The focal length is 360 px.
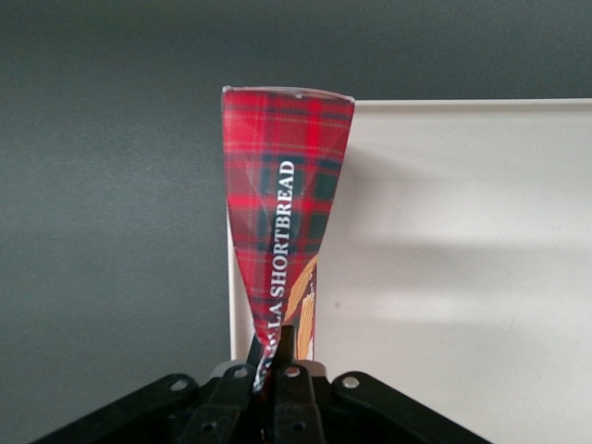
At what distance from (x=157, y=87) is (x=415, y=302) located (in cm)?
22.2

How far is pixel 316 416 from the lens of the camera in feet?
0.29

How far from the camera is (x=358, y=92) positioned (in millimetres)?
234

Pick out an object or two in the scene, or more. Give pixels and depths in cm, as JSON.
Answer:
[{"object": "red cookie box", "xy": [287, 231], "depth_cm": 11.5}]

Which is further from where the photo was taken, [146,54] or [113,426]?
[146,54]

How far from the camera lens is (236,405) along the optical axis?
0.10 meters

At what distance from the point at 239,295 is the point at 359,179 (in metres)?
0.11

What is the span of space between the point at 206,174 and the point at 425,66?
0.16 metres

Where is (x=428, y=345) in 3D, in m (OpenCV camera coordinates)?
(0.088, 0.081, 0.243)

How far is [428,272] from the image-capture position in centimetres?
23.9

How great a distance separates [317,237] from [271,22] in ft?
0.58

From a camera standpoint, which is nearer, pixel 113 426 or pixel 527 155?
pixel 113 426

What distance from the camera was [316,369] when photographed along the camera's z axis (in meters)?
0.13

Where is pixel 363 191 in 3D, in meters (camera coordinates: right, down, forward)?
(0.043, -0.024, 0.236)

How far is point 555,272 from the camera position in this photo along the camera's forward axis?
24.0cm

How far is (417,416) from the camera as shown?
9.3cm

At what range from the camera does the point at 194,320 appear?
244 mm
